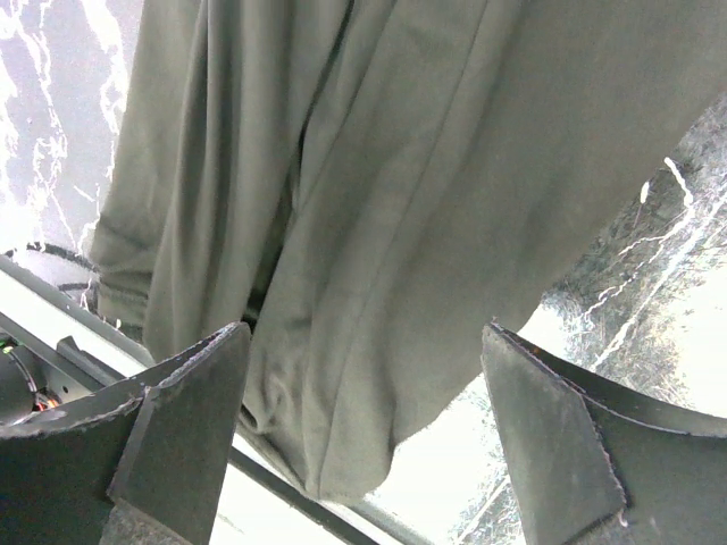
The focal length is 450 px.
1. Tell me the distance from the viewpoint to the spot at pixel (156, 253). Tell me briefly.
It's roughly 22.9 centimetres from the lens.
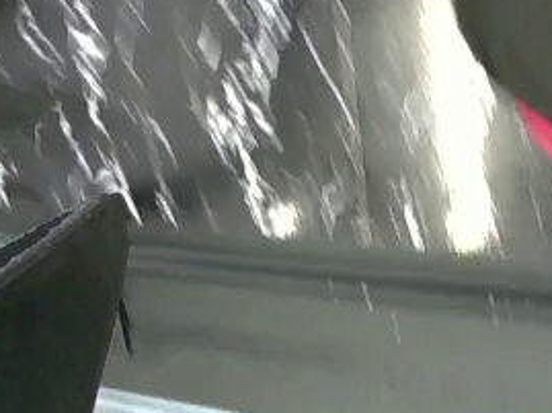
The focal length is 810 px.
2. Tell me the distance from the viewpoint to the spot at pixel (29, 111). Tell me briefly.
It's roughly 64.2 centimetres from the lens.
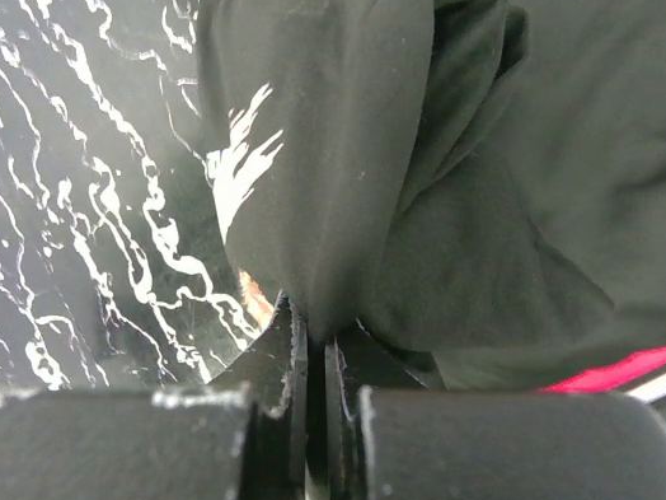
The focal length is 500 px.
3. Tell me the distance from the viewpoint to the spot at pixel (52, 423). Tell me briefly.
It's roughly 3.3 centimetres from the lens.
